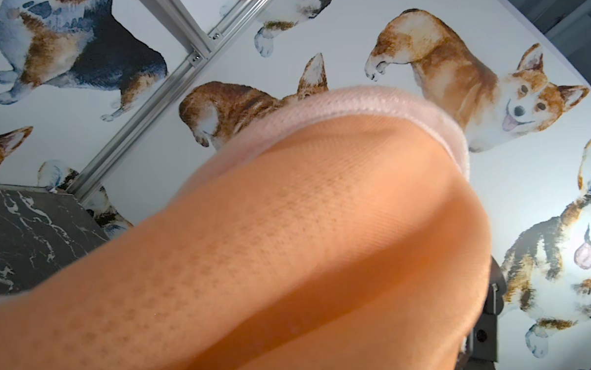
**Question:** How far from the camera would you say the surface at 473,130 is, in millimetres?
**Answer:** 685 mm

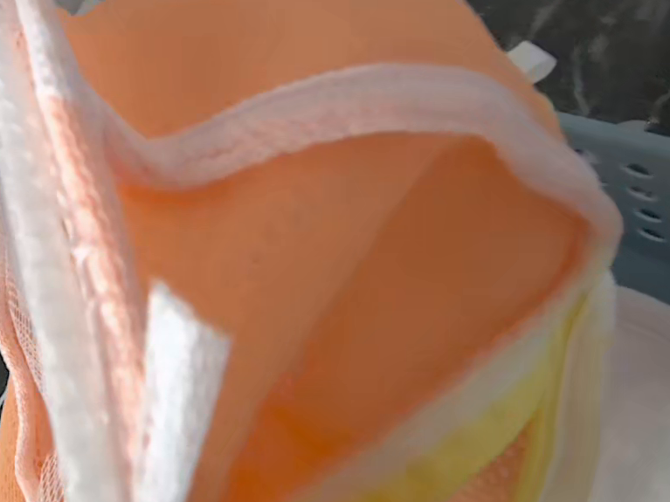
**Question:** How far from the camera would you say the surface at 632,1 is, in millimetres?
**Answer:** 339 mm

